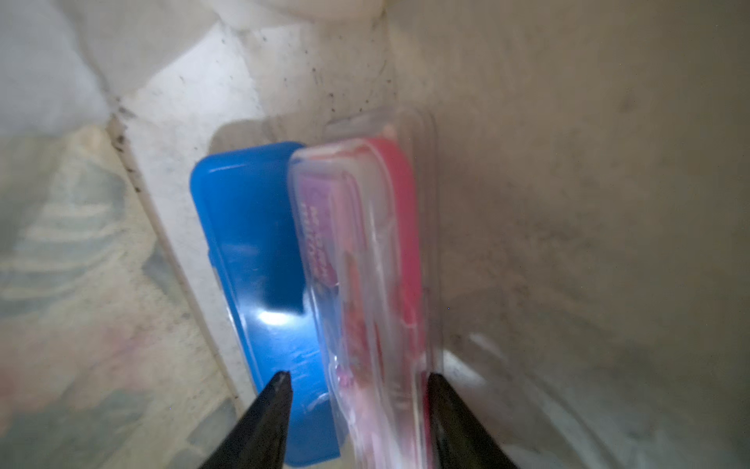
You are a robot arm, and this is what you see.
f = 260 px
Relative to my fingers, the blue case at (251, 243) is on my left.
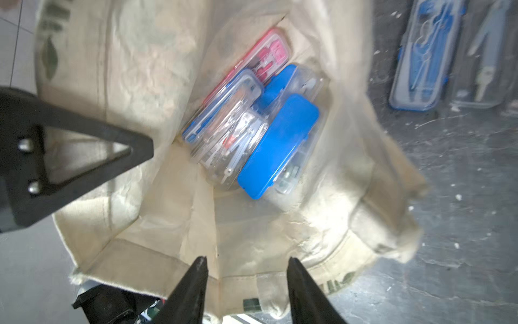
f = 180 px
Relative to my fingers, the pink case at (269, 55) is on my right.
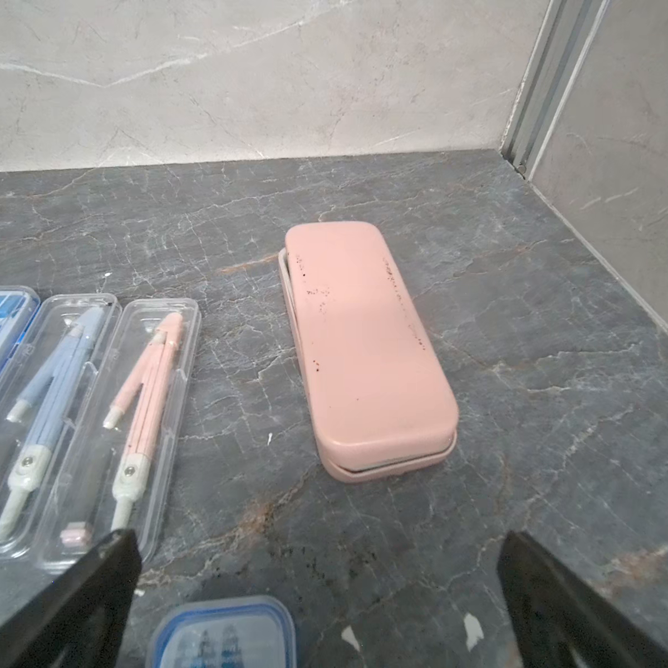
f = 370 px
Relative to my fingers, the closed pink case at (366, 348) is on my right.
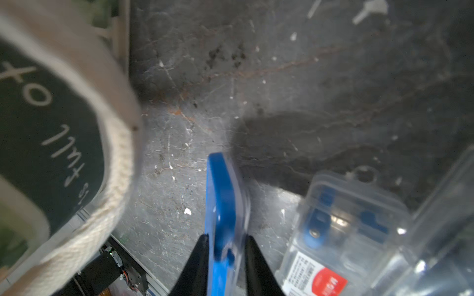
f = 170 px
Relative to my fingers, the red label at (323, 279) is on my right.
